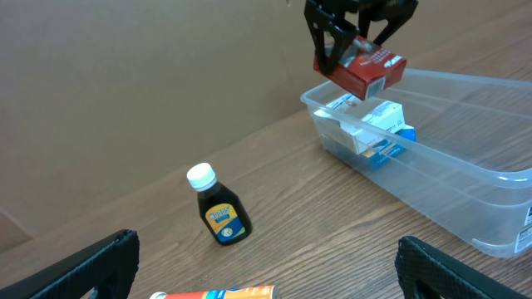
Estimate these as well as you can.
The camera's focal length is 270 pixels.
Input: I want to point straight at the red box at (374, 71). In my camera view, up or down? Format: JSON
Output: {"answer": "up"}
Input: Test item: indicate whether the red box is located left or right of the gripper. Format: JSON
Output: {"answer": "right"}
Input: how far away is the container at (459, 175) from the camera in this shot
[millimetres] Format: JSON
Output: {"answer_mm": 207}
